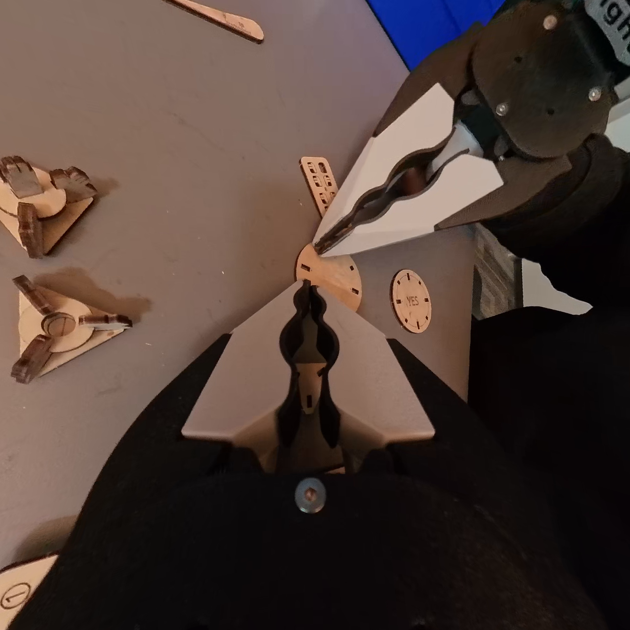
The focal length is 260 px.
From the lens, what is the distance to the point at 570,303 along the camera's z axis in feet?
6.955

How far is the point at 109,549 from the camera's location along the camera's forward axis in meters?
0.044

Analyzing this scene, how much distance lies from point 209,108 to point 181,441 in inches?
6.22

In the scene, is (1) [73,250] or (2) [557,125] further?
(2) [557,125]

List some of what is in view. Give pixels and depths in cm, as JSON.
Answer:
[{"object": "narrow perforated plywood strip", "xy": [318, 185], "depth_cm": 17.4}, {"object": "long rounded plywood stick", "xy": [221, 20], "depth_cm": 14.8}, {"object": "grey table", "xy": [170, 136], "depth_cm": 12.3}]

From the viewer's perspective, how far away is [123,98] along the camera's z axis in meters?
0.114

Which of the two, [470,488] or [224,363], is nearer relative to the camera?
[470,488]

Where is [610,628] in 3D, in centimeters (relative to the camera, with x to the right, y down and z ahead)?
(16.1, 17.0, 14.4)

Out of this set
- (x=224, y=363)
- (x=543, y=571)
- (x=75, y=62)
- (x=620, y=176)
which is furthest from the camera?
(x=620, y=176)

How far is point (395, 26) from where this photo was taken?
26.5 centimetres

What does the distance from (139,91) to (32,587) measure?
0.599 feet

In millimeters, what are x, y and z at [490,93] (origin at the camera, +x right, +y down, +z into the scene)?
(86, -109, 130)

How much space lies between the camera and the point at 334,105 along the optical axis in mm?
202

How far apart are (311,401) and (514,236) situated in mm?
282

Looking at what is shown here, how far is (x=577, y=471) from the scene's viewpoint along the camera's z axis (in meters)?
0.177

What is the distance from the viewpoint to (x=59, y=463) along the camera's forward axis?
0.277ft

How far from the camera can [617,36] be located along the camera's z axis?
11.5 cm

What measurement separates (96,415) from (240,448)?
0.066m
